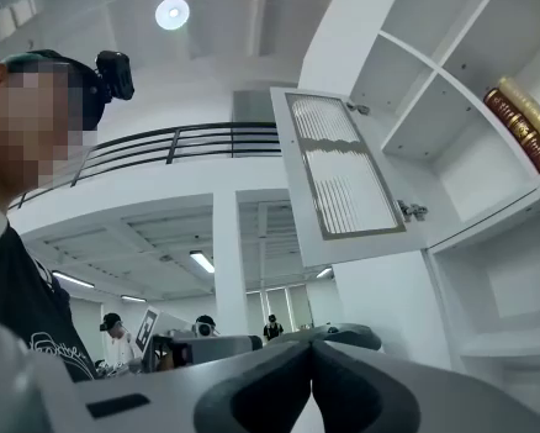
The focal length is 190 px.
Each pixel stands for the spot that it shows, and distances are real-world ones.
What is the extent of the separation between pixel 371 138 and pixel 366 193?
235 mm

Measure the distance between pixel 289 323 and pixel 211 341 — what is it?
18.659ft

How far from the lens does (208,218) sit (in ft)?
8.599

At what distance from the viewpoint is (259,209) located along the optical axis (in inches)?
92.20

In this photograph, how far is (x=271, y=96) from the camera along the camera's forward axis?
0.593 m

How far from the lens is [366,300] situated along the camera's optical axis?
92.6cm

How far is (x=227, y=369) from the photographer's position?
2.51 inches

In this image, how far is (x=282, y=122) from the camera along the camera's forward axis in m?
0.515

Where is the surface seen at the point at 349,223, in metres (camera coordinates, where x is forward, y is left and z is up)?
(0.355, -0.160, -0.012)

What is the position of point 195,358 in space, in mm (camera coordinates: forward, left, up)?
(152, 81, -135)

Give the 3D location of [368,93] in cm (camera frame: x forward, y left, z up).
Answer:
(61.4, -34.9, 49.8)

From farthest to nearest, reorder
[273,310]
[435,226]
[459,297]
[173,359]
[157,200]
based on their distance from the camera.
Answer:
[273,310] → [157,200] → [435,226] → [459,297] → [173,359]

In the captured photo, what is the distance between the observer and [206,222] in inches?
105.70

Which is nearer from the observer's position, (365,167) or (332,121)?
(365,167)

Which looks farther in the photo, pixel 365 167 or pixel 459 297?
pixel 365 167

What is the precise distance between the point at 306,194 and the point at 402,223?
233mm

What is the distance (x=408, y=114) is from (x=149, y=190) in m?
2.080

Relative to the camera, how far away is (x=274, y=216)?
2.647 meters

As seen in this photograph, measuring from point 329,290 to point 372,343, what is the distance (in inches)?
199.84

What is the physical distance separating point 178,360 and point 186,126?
2939 mm

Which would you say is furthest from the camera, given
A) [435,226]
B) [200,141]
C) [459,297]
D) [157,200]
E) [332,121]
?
[200,141]

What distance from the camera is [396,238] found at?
0.339 m
